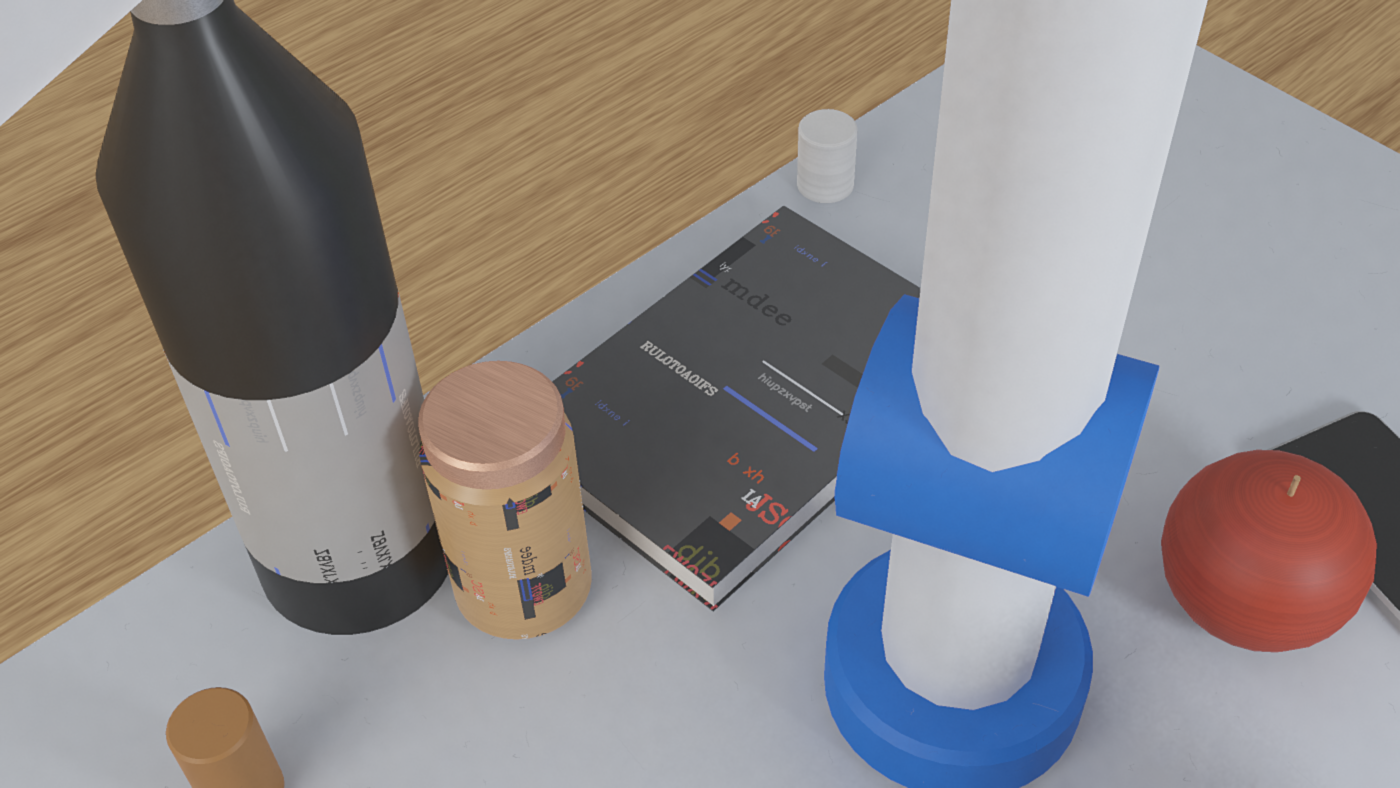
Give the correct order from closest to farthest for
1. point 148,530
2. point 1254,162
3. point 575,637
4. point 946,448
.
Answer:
point 946,448
point 575,637
point 1254,162
point 148,530

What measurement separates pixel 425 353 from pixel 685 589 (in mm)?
1187

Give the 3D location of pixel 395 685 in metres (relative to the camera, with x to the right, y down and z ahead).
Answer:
(-0.128, 0.122, 0.665)

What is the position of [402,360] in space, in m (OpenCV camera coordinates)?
(-0.113, -0.013, 0.603)

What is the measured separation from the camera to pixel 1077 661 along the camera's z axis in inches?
24.59

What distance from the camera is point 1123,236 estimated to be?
0.43 m

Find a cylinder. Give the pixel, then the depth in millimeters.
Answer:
(221,742), 587 millimeters

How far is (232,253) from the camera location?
1.676ft

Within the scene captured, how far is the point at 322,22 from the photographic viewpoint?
88.72 inches

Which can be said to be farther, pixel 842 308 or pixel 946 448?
pixel 842 308

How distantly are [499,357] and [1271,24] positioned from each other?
1741 mm

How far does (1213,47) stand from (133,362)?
146.3 centimetres

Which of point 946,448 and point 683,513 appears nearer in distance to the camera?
point 946,448

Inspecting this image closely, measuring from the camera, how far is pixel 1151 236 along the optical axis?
0.83 meters

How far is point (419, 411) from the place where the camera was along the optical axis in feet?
2.07

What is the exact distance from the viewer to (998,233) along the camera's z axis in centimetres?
42.5

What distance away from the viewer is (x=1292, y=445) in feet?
2.38

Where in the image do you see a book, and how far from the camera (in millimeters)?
(729, 403), 737 millimeters

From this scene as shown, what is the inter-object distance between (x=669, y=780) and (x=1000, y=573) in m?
0.17
